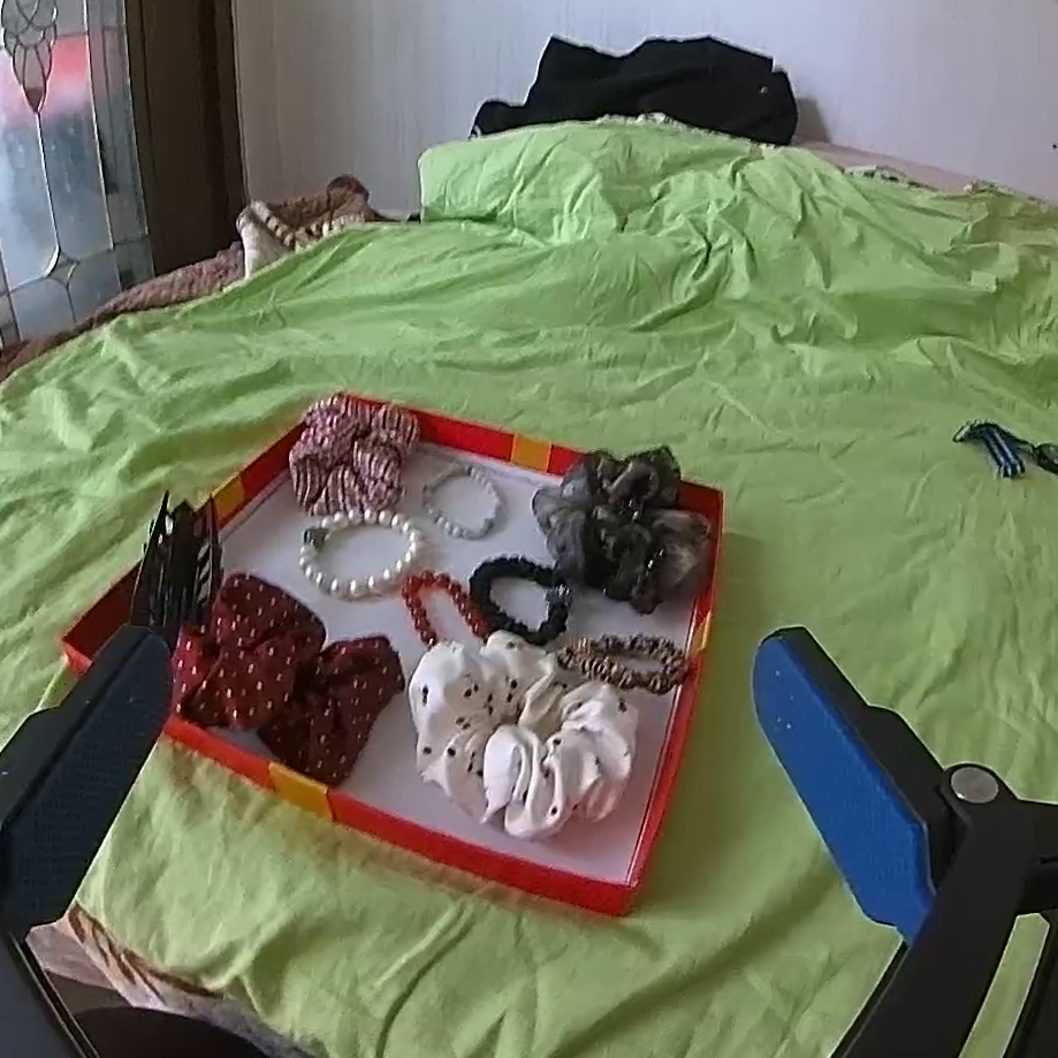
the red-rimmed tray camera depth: 7.9 inches
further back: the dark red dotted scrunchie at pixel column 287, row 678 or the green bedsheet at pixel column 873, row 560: The green bedsheet
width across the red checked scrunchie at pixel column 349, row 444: 2.6 inches
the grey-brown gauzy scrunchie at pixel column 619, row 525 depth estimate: 13.7 inches
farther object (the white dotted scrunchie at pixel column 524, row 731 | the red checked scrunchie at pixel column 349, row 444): The red checked scrunchie
